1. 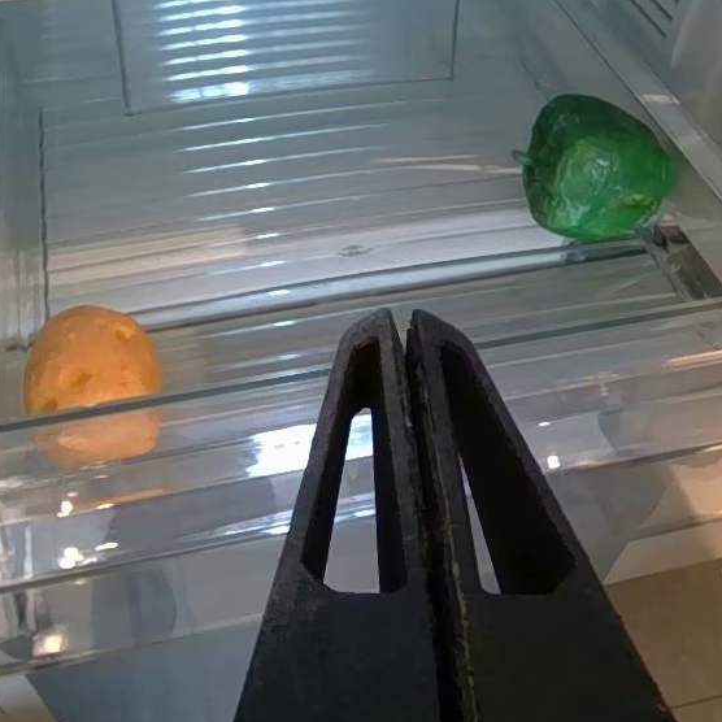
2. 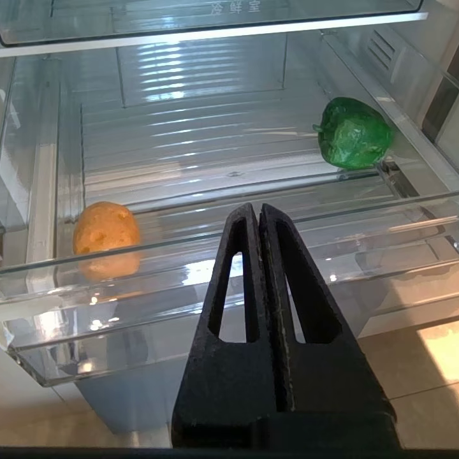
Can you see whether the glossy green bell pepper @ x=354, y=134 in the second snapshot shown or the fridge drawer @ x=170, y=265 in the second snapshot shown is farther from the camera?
Seen from the camera, of the glossy green bell pepper @ x=354, y=134 in the second snapshot shown and the fridge drawer @ x=170, y=265 in the second snapshot shown the further one is the glossy green bell pepper.

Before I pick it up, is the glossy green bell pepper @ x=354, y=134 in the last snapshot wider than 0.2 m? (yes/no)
No

